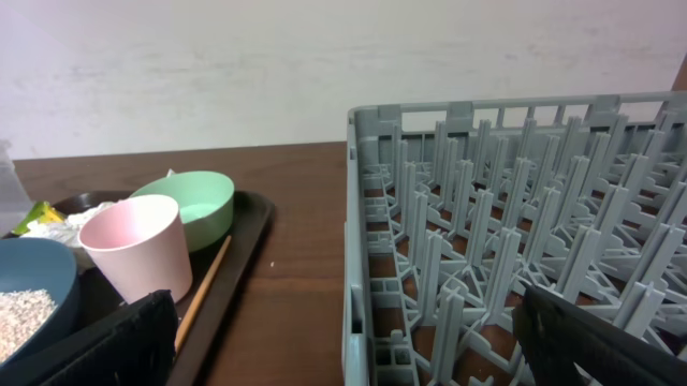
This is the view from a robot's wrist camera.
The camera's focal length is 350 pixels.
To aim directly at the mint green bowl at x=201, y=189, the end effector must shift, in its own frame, down.
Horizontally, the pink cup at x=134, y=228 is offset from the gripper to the left.
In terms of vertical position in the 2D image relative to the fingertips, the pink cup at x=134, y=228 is further up.
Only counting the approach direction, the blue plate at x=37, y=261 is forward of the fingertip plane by 7.7 in.
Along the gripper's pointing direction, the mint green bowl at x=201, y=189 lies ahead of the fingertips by 12.7 in.
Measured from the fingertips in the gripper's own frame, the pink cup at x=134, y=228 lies 7.4 in to the left, 3.5 in down and 7.8 in forward.
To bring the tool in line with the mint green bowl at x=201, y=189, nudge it left.
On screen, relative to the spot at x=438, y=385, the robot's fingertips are higher.
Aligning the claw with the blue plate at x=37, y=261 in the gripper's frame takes 11.4 in to the left and 4.9 in down.
